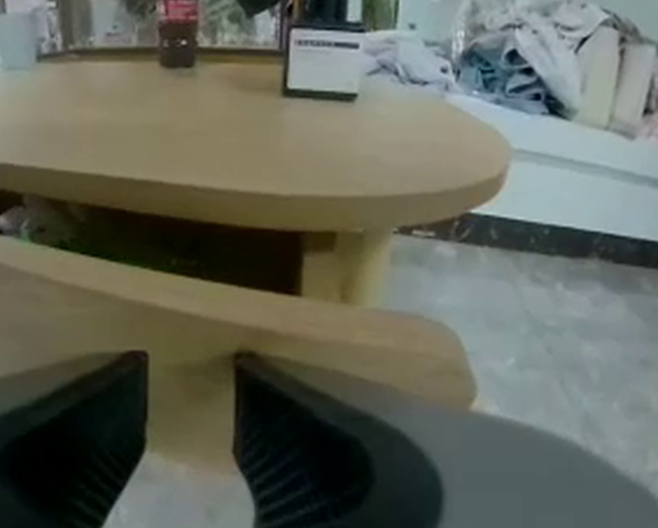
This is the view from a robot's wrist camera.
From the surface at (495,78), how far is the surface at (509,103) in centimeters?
12.4 cm
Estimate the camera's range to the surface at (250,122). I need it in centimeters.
20.7 cm
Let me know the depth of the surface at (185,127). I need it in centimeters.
18.2 cm
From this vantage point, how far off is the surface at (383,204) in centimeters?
14.4 cm
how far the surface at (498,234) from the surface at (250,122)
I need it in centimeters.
102.3 cm
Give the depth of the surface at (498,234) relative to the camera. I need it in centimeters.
107.4 cm
